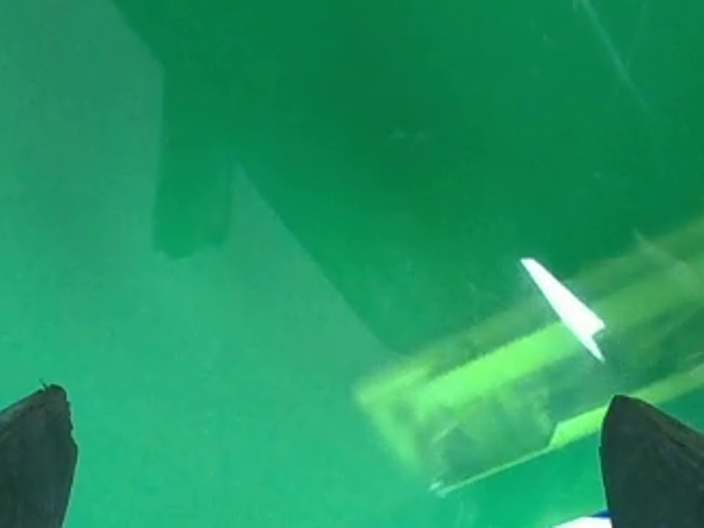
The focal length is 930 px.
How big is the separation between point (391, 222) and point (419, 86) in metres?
0.03

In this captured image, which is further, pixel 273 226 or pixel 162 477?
pixel 162 477

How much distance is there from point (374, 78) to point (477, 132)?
0.067 feet

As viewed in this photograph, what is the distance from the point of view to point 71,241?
0.18 meters

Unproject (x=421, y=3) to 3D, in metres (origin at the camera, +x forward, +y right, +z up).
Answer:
(0.155, 0.011, 0.043)

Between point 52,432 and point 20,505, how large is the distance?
0.02m

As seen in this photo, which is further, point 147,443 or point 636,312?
point 147,443

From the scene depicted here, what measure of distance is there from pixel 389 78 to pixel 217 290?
2.12 inches

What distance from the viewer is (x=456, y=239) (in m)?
0.17

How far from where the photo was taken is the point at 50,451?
134 millimetres

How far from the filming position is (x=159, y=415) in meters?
0.20

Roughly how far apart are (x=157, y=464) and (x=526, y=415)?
0.08 metres

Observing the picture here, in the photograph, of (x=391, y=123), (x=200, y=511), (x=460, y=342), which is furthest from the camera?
(x=200, y=511)

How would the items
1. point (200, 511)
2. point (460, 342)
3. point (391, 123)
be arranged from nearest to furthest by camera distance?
1. point (391, 123)
2. point (460, 342)
3. point (200, 511)

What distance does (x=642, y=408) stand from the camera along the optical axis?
132 millimetres

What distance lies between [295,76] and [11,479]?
0.08 metres

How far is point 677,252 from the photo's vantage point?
172 millimetres

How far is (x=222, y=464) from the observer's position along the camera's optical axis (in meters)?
0.20

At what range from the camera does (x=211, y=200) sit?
173 mm

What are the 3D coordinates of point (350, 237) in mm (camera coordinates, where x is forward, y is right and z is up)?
(175, 0, 5)

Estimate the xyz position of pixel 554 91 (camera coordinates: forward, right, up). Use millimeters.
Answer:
(160, 35, 29)

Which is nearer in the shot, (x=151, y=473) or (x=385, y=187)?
(x=385, y=187)

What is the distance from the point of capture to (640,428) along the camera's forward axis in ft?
0.43
